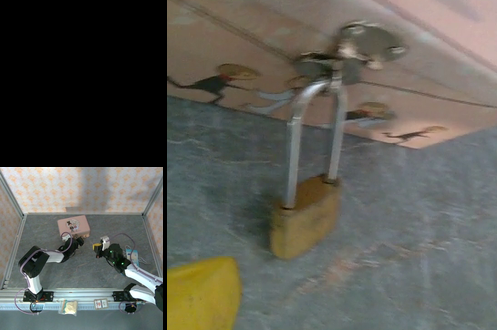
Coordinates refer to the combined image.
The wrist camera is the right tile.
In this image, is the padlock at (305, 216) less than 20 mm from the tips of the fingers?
nope
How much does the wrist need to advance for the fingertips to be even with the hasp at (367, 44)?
3.0 cm
